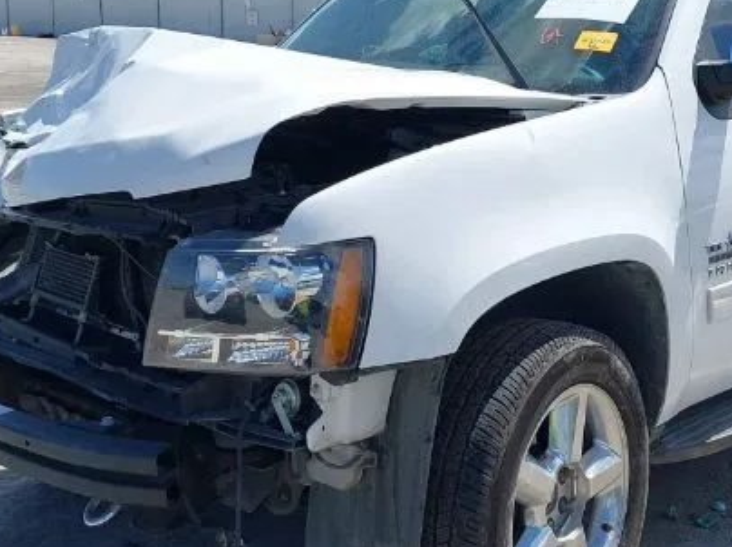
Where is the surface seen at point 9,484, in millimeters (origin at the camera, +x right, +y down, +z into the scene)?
(-1288, 764, 4615)

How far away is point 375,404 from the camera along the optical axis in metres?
2.89

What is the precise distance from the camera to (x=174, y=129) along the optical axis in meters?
3.00

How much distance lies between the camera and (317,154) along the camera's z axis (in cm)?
348

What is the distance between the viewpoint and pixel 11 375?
360 cm

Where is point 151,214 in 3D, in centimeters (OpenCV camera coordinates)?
(-57, -16, 335)

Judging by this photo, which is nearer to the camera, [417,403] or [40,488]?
[417,403]

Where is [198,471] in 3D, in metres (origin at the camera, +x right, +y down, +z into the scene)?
(-0.40, 0.47, 3.02)

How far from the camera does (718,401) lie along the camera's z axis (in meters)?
4.03

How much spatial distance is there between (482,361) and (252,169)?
0.76 meters

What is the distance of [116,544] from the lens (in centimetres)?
411

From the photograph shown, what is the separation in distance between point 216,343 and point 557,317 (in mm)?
1175

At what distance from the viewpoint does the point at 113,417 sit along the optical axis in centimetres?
324

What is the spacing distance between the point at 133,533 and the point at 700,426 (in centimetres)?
187

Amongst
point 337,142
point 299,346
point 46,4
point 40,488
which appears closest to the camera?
point 299,346

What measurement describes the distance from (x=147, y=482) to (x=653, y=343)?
148cm

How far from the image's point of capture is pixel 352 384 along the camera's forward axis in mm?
2807

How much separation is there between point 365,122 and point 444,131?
228mm

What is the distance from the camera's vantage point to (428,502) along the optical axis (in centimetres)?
296

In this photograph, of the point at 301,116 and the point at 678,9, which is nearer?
the point at 301,116

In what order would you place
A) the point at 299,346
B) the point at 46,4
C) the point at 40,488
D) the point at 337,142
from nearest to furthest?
the point at 299,346 < the point at 337,142 < the point at 40,488 < the point at 46,4

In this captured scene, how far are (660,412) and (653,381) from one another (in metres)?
0.11
